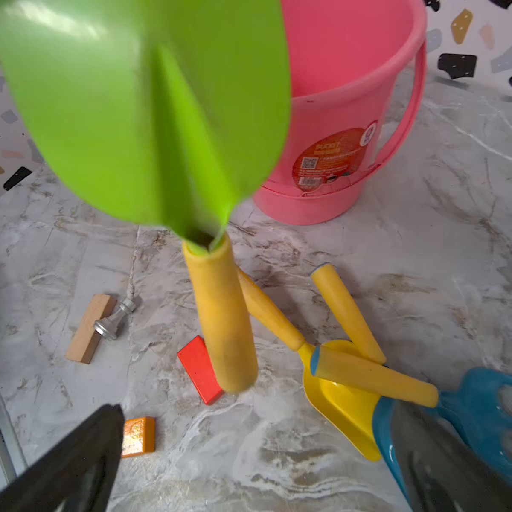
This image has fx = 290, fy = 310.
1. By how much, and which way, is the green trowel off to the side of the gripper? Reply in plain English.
My estimate is 2.4 centimetres to the left.
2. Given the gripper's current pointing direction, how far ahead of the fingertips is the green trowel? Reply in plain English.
Roughly 0.8 centimetres ahead of the tips.
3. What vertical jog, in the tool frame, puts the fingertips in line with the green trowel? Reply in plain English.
It's 9.0 centimetres up.
